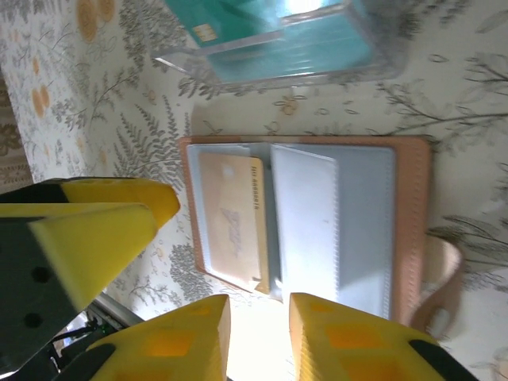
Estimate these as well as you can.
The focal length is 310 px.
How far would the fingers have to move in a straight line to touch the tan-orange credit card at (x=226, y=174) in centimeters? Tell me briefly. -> Around 10.7 cm to the tan-orange credit card at (x=226, y=174).
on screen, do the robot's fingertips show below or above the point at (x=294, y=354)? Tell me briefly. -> The robot's fingertips appear above the point at (x=294, y=354) in the image.
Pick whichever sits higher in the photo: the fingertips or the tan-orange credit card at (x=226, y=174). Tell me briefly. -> The tan-orange credit card at (x=226, y=174) is higher in the photo.
